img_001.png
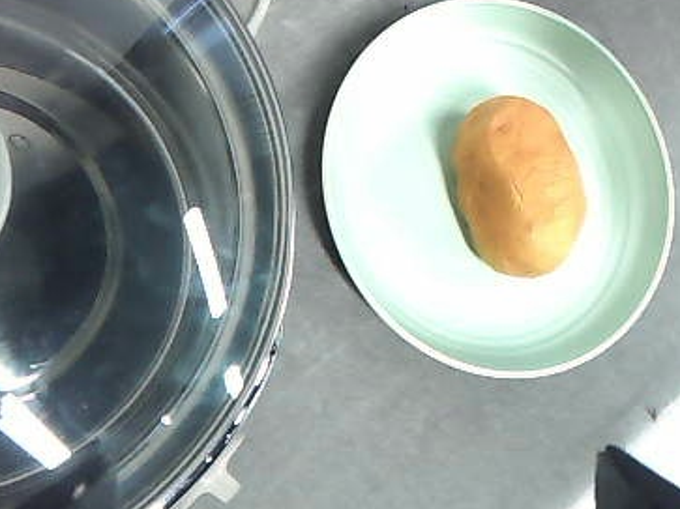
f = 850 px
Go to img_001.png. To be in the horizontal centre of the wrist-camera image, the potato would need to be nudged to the left.
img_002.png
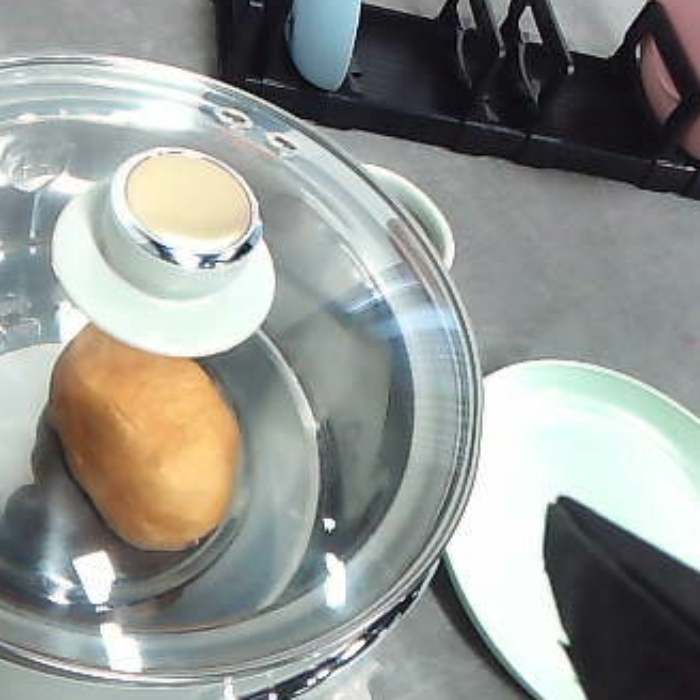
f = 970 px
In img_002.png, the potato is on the left.
